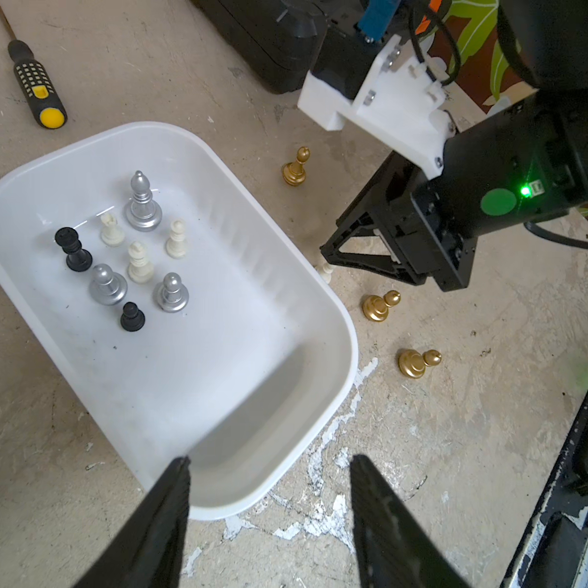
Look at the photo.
Q1. Any idea how wide the storage box is in mm?
A1. 162 millimeters.

Q2. How far into the scene is the storage box, counting from the camera in mm?
A2. 262 millimeters.

Q3. How long is the storage box in mm?
A3. 245 millimeters.

